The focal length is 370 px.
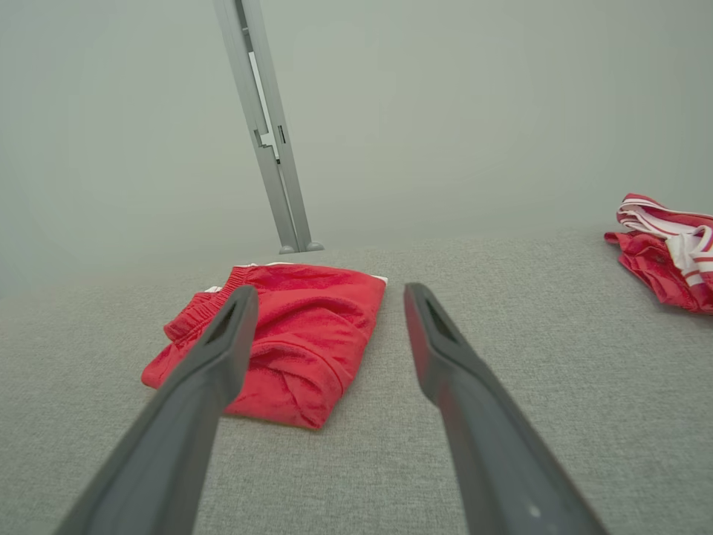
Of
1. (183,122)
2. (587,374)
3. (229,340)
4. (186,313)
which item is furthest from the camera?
(183,122)

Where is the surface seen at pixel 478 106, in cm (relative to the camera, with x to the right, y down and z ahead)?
(22.2, -29.3, 69.1)

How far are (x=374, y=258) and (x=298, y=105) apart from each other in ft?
1.37

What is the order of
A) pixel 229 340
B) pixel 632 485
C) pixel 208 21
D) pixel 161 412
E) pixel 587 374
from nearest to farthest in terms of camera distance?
pixel 161 412 → pixel 229 340 → pixel 632 485 → pixel 587 374 → pixel 208 21

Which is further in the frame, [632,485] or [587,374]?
[587,374]

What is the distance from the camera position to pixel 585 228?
454 millimetres

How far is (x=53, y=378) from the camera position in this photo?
315mm

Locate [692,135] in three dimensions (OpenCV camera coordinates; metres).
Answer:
(0.610, -0.240, 0.704)

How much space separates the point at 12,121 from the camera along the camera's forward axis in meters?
0.72

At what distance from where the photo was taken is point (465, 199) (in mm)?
775

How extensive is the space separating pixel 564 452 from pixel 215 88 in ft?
2.52

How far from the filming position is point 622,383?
0.25 meters

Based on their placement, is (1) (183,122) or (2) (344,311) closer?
(2) (344,311)

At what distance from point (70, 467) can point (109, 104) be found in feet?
2.44

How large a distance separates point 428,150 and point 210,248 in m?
0.54

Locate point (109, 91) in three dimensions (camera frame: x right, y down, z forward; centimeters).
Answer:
(-50.6, -36.4, 69.3)

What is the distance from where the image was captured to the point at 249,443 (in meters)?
0.23

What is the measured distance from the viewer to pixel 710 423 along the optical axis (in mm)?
215

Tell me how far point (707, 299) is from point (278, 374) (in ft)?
1.02

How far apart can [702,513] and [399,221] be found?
0.67 m

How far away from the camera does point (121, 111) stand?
0.71 m

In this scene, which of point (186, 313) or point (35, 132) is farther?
point (35, 132)

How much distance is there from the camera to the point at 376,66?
0.66 m
